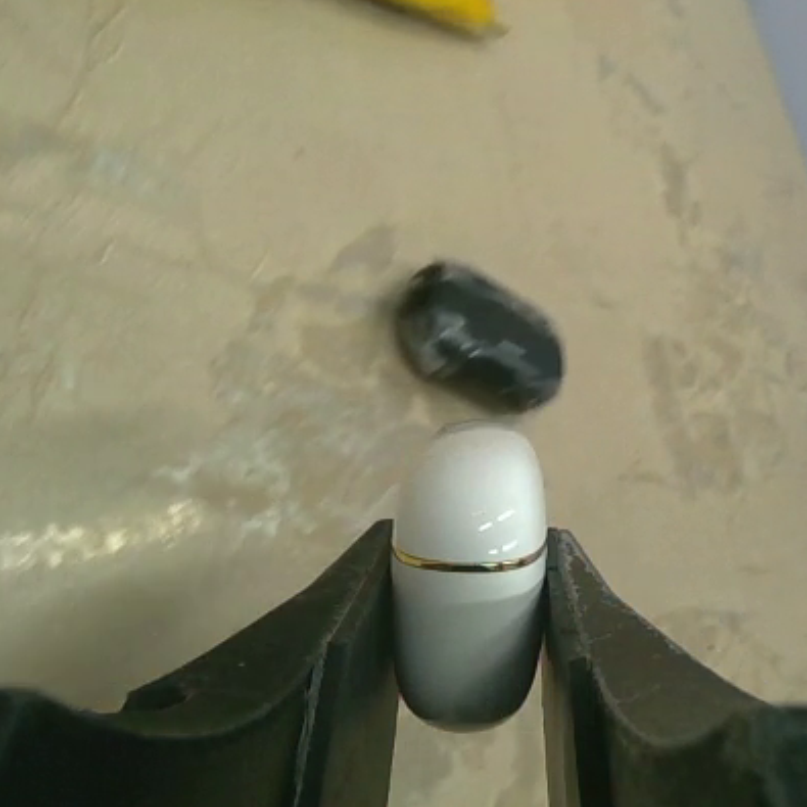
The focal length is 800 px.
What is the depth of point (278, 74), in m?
0.24
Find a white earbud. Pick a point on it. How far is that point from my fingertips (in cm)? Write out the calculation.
Where the fingertips would meet: at (471, 545), depth ≈ 14.8 cm
White earbud: at (472, 517), depth ≈ 10.8 cm
Ahead = object depth − fingertip depth = 10.8 − 14.8 = -4.0 cm
Right of the fingertips ≈ 0.2 cm
Down from the fingertips ≈ -1.0 cm
Total distance = √(ahead² + right² + down²) = √((-4.0)² + 0.2² + (-1.0)²) = 4.1 cm
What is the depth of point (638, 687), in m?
0.08
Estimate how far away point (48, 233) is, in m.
0.18
